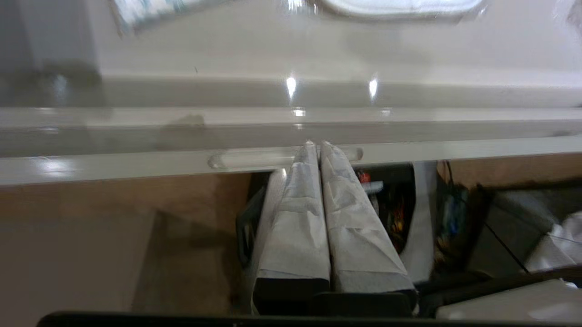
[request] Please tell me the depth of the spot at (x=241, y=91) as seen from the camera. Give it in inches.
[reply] 14.5 inches
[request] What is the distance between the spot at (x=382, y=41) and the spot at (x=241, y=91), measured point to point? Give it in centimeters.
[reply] 21.0 centimeters
